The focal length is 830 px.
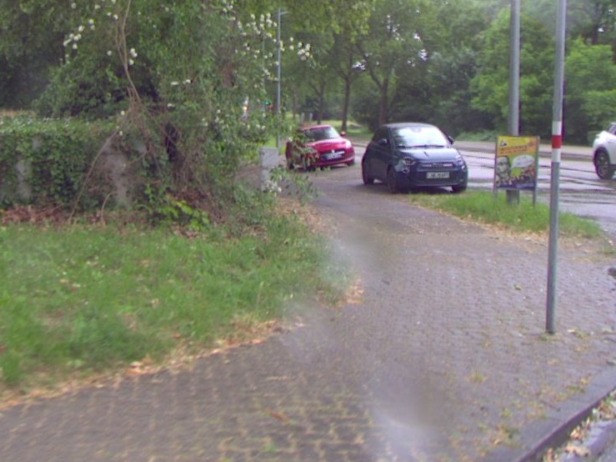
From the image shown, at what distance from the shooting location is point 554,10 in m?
55.3

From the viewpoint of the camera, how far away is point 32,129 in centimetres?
924

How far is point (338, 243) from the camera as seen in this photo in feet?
31.5

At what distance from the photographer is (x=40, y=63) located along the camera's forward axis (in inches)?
1297

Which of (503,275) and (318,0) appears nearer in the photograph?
(503,275)

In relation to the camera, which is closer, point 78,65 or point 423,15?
point 78,65

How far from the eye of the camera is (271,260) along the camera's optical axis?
25.2 feet

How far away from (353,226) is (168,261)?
5411 mm

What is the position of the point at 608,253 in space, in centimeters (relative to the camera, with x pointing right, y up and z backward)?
(355, -22, -1093)

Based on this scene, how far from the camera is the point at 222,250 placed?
8.22 metres

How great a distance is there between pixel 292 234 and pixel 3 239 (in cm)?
402

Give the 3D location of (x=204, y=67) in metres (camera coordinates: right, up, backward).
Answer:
(-1.42, 2.17, -11.27)

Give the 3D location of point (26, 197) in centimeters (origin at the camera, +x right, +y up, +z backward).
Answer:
(-328, 36, -930)

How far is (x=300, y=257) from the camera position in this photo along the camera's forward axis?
874 cm

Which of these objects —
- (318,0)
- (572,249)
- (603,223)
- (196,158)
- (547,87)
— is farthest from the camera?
(547,87)

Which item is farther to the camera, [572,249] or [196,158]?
[572,249]

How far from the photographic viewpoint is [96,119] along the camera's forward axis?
1030 centimetres

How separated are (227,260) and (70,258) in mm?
1441

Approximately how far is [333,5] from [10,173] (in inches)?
827

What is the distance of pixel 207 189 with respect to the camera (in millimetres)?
9901

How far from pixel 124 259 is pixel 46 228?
4.96 feet

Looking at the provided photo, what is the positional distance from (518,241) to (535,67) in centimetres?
4481

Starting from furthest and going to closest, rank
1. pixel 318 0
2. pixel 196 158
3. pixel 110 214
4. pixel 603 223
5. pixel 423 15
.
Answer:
pixel 423 15
pixel 318 0
pixel 603 223
pixel 196 158
pixel 110 214
